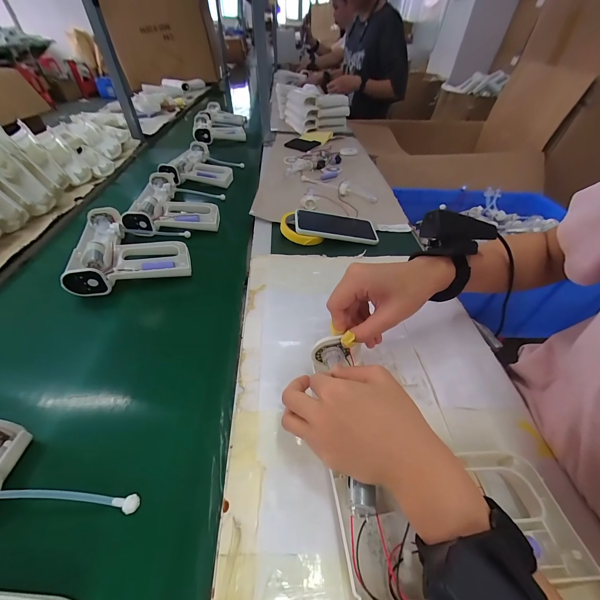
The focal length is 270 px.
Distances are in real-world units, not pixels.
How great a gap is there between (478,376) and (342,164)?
0.716m

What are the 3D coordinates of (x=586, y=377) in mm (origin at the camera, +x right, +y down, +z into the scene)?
(227, 61, 214)

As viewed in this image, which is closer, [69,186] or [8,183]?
[8,183]

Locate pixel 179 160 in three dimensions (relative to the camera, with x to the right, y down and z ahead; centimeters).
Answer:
(-37.3, -43.2, 83.5)

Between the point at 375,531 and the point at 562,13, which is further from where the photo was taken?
the point at 562,13

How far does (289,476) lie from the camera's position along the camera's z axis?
0.258m

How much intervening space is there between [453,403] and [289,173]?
69.7 centimetres

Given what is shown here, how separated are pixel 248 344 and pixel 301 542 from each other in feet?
0.682

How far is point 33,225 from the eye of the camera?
1.898 feet

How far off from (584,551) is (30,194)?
101.6 centimetres

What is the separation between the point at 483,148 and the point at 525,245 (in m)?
1.099

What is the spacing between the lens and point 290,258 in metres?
0.498

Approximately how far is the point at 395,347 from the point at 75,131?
1.250m

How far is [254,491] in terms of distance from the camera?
0.807 feet

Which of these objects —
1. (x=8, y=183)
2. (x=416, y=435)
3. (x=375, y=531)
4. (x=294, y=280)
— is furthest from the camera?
(x=8, y=183)

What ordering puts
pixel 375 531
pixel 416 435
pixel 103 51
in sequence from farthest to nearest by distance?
pixel 103 51 > pixel 375 531 > pixel 416 435

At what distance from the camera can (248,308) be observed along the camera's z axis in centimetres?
41.3

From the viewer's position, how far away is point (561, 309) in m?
0.652

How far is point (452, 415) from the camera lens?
30.8cm

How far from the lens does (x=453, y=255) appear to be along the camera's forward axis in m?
0.271

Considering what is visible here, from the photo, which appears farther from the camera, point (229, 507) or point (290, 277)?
point (290, 277)

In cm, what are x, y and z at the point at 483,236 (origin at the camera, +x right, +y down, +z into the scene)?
(18.7, -6.5, 27.4)

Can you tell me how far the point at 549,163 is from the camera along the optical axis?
984 mm
